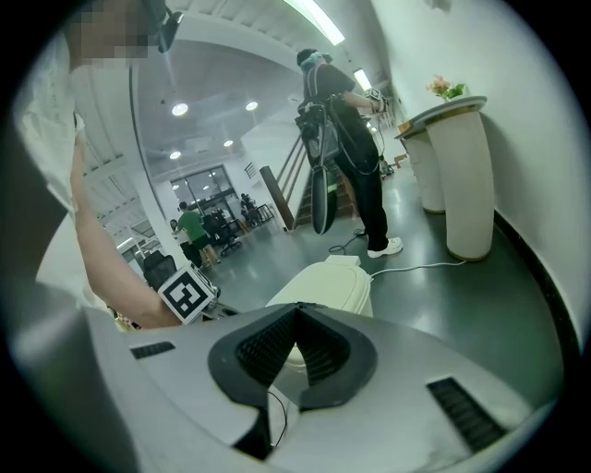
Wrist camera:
Of the point at (413,203) and the bin at (328,281), the one nearer the lens is the bin at (328,281).
Of the point at (271,183) and the point at (319,292), the one nearer the lens is the point at (319,292).
Of the point at (288,142) and the point at (395,205), the one nearer the lens is the point at (395,205).
